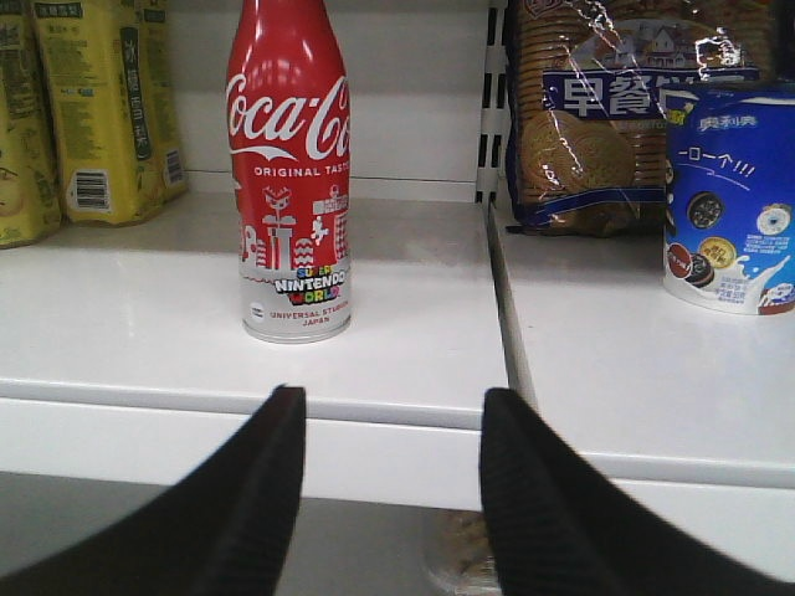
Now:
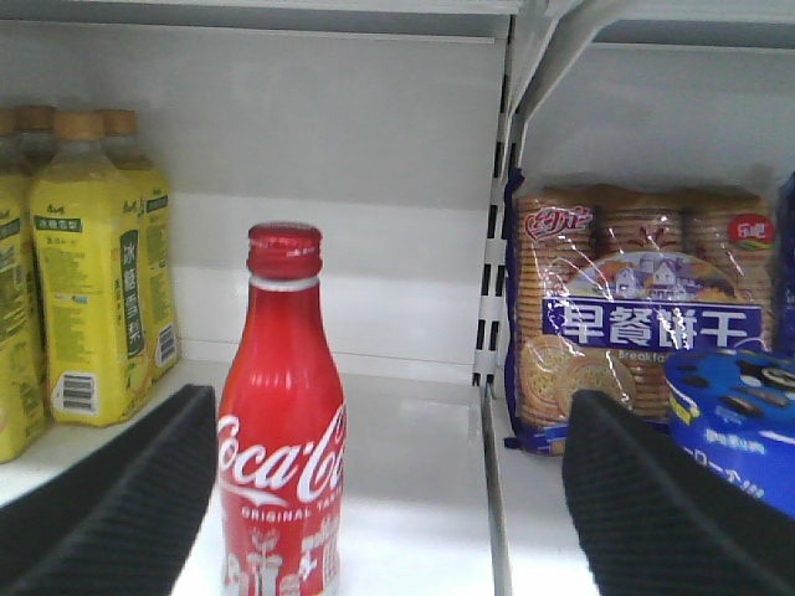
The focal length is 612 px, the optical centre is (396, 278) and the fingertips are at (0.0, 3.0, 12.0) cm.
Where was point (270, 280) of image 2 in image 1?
out of view
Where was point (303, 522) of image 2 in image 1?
[313, 181]
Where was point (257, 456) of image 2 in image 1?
[265, 107]
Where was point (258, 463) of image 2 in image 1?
[267, 114]
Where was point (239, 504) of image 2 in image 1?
[251, 166]
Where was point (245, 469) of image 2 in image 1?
[254, 124]
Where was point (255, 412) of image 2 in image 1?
[261, 65]
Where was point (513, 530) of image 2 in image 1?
[514, 273]
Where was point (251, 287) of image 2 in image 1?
out of view
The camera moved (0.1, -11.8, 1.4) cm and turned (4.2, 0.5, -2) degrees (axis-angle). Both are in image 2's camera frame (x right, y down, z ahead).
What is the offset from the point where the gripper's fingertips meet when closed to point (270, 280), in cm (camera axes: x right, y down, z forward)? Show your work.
Same point in image 1: out of view, so can't triangulate
Estimated depth ~ 22.6 cm
Right of the camera = (x - centre x) * depth / focal length = (270 - 396) * 22.6 / 612 = -4.7 cm
Down from the camera = (y - centre y) * depth / focal length = (280 - 278) * 22.6 / 612 = 0.1 cm
Offset = (right, down, depth) - fingertips = (-4.7, 0.1, 22.6) - (0.0, 3.0, 12.0) = (-4.7, -2.9, 10.6) cm
If I closed now, would that point be between the fingertips? no
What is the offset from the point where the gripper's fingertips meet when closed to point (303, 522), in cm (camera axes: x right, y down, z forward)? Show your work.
Same point in image 1: (313, 181)
Lens distortion: small
With the camera's turn undone = (313, 181) rotated by (-4.2, -0.5, 2) degrees = (311, 224)
Shift in y = 224 - 522 = -298 px
Pixels from centre = 224 - 278 = -54 px
Depth = (focal length * move down - pixels from centre * move ahead) / shift = (612 * (-11.8) - (-54) * 1.4) / (-298) = (-7221.6 - (-75.6)) / (-298) = -7146 / (-298) = 24.0 cm
Right of the camera = (x - centre x) * depth / focal length = (303 - 396) * 24.0 / 612 = -3.6 cm
Down from the camera = (y - centre y) * depth / focal length = (522 - 278) * 24.0 / 612 = 9.6 cm
Offset = (right, down, depth) - fingertips = (-3.6, 9.6, 24.0) - (0.0, 3.0, 12.0) = (-3.6, 6.6, 12.0) cm
If I closed now, would that point be between the fingertips? no
